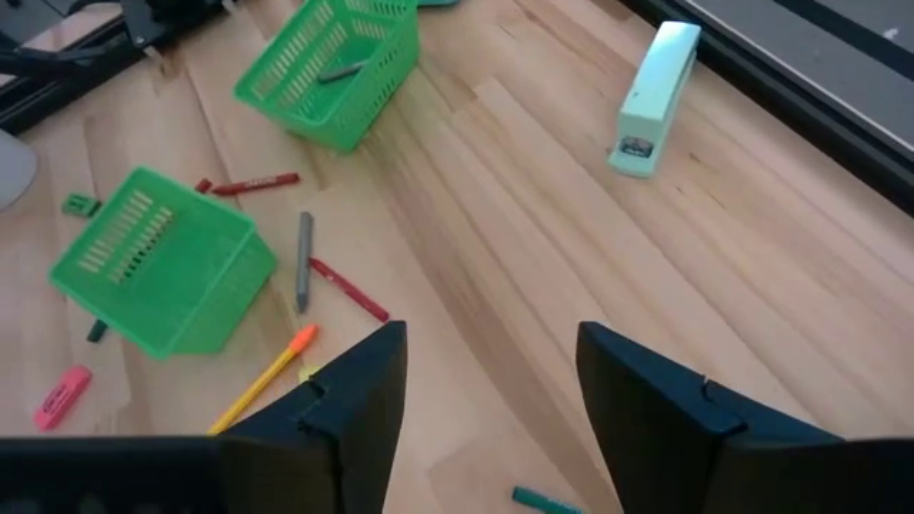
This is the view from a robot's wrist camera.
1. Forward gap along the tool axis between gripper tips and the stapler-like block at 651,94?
229 millimeters ahead.
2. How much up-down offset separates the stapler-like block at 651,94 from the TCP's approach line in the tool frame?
Target offset 51 millimeters up.
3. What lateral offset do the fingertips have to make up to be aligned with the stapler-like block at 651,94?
Around 121 millimeters to the right.
